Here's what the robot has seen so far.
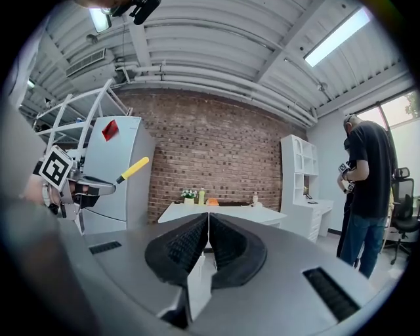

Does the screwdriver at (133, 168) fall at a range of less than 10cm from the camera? no
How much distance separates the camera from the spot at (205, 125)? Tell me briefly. Its depth is about 142.1cm.
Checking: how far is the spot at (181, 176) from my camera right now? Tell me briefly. Depth: 127.5cm.
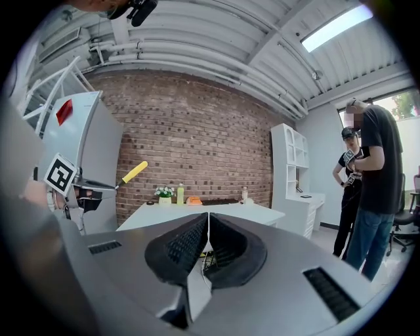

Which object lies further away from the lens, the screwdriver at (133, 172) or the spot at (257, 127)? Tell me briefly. The spot at (257, 127), I'd say.
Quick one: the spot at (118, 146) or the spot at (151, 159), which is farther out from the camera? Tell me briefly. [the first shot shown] My answer is the spot at (151, 159).
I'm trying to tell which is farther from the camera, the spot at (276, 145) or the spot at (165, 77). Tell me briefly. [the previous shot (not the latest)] The spot at (276, 145) is the more distant one.
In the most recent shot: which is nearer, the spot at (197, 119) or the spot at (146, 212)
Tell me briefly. The spot at (146, 212) is in front.
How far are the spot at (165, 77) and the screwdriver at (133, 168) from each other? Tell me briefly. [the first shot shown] It's about 166.7cm.
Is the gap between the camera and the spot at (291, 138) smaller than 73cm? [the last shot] no
